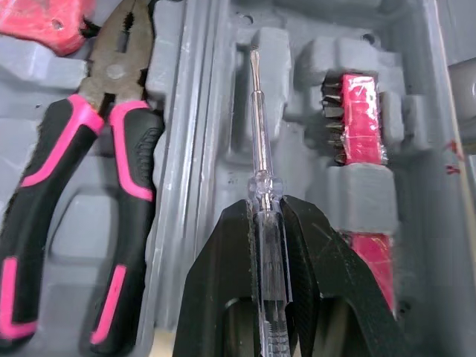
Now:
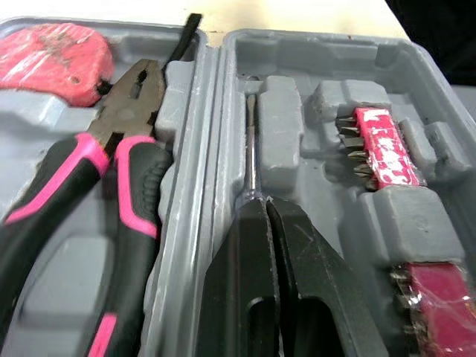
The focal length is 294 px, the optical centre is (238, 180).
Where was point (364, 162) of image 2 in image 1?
[339, 135]
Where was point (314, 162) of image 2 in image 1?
[295, 126]
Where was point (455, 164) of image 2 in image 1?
[418, 144]
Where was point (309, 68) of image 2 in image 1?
[307, 11]
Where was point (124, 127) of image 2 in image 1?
[115, 88]
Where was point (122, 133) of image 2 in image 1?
[114, 94]
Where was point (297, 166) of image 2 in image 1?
[278, 136]
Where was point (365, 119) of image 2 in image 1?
[349, 88]
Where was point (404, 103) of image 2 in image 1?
[393, 65]
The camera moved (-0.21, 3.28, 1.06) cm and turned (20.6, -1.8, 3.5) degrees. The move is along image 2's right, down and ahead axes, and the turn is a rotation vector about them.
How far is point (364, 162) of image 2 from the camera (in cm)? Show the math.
In image 1: (339, 135)
Lens distortion: small
Corrected for the turn = (339, 135) rotated by (-20.6, 1.8, -3.5) degrees = (350, 235)
Disparity in y = 235 - 162 = 73 px
Pixels from centre = 235 - 180 = 55 px
Depth = (focal length × move down - pixels from centre × move ahead) / disparity = (294 × 3.28 - 55 × 1.06) / 73 = (964.32 - 58.3) / 73 = 906.02 / 73 = 12.4 cm
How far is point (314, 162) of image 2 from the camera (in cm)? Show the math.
In image 1: (295, 126)
Lens distortion: small
Corrected for the turn = (295, 126) rotated by (-20.6, 1.8, -3.5) degrees = (304, 229)
Disparity in y = 229 - 162 = 67 px
Pixels from centre = 229 - 180 = 49 px
Depth = (focal length × move down - pixels from centre × move ahead) / disparity = (294 × 3.28 - 49 × 1.06) / 67 = (964.32 - 51.94) / 67 = 912.38 / 67 = 13.6 cm
